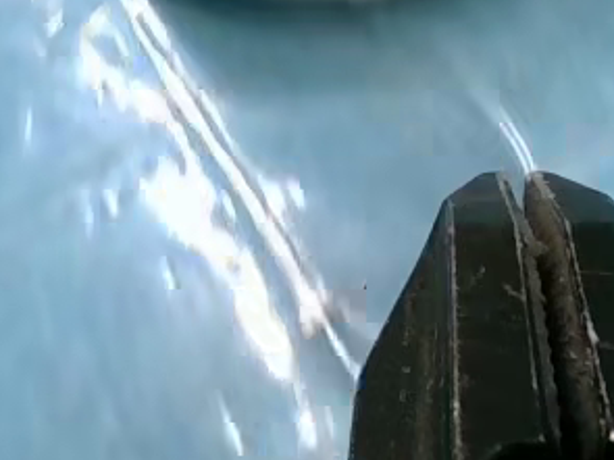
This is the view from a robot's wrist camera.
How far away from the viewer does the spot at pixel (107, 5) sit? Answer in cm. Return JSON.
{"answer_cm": 13.6}
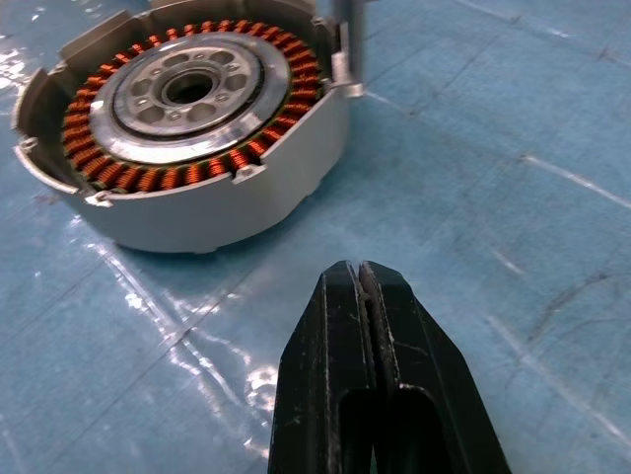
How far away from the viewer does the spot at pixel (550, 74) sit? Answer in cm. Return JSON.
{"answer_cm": 14.6}
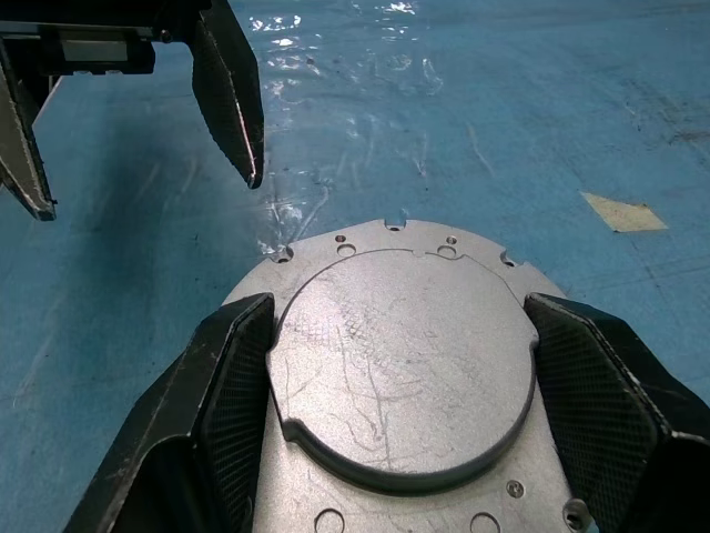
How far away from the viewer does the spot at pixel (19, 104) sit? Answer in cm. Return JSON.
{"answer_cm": 9.9}
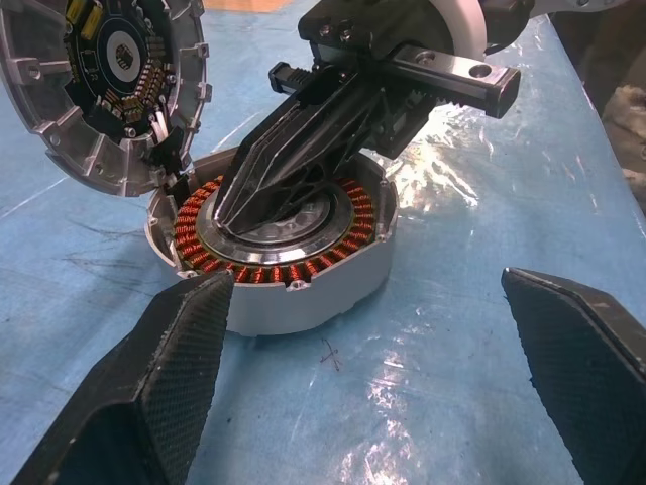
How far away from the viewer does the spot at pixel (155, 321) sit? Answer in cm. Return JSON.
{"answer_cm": 7.2}
